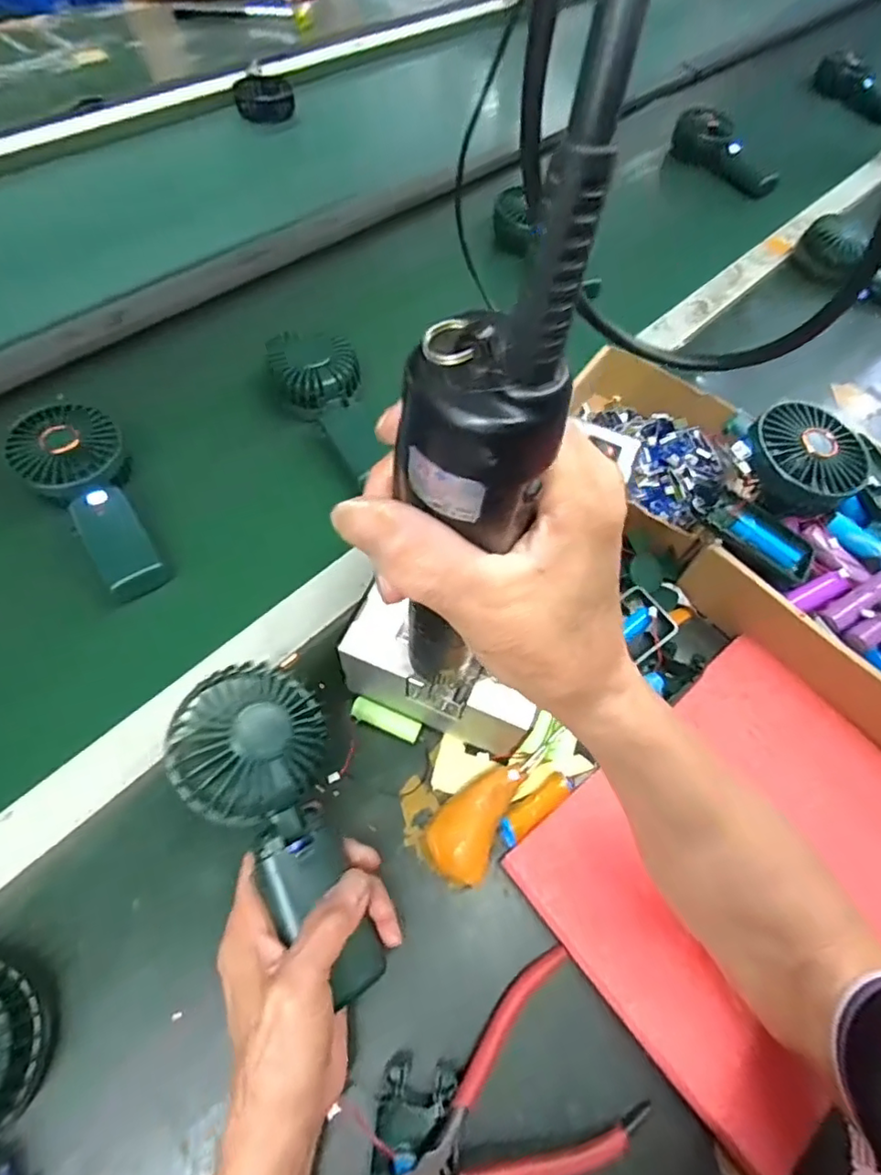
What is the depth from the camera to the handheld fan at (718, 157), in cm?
84.6
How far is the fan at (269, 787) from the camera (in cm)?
31.9
